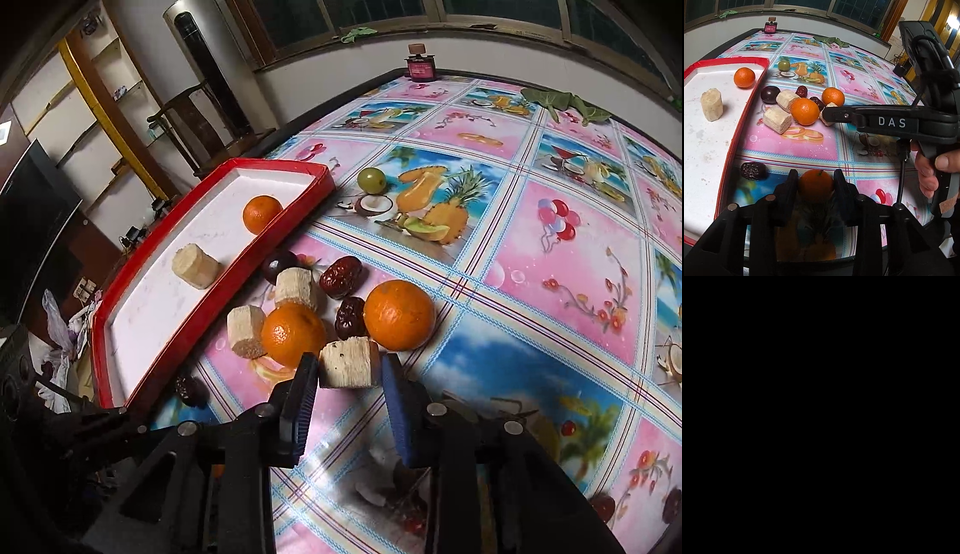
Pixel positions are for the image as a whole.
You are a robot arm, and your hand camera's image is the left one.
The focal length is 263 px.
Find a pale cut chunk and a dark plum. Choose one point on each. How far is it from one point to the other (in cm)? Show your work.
Pale cut chunk: at (350, 366), depth ~ 11.9 cm
Dark plum: at (279, 265), depth ~ 17.4 cm
Offset across the image ~ 7.2 cm
Depth offset = 17.4 - 11.9 = 5.5 cm
Straight-line distance = sqrt(offset across the image**2 + depth offset**2) = sqrt(7.2**2 + 5.5**2) = 9.1 cm
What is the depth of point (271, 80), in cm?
140.5
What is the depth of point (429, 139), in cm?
24.9
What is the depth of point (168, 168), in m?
1.449
